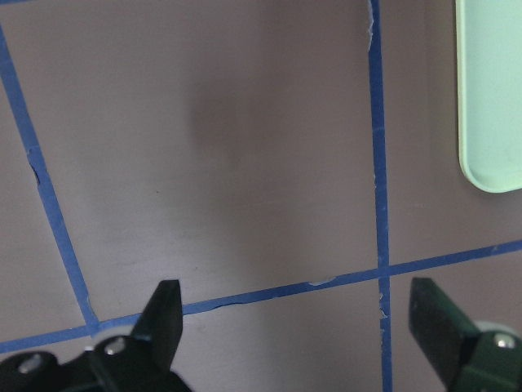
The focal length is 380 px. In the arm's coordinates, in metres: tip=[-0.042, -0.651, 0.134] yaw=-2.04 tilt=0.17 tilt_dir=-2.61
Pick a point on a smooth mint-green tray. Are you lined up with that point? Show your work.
Smooth mint-green tray: at (488, 24)
Where the gripper would land: (261, 195)
Error right in the picture ~ 0.163 m
Error up in the picture ~ 0.117 m
Picture right, in the arm's axes = (cos(yaw), sin(yaw)) = (cos(-2.04), sin(-2.04)) = (-0.452, -0.892)
Picture up, in the arm's axes = (-sin(yaw), cos(yaw)) = (0.892, -0.452)
Move = error right * picture right + error up * picture up = 0.163 * (-0.452, -0.892) + 0.117 * (0.892, -0.452) = (0.031, -0.198) m
Target = tip + move = (-0.042, -0.651) + (0.031, -0.198) = (-0.011, -0.849) m
Length of the move = sqrt(0.031**2 + (-0.198)**2) = 0.200 m
Lined up (within 0.02 m)? 0.200 >= 0.02, so no
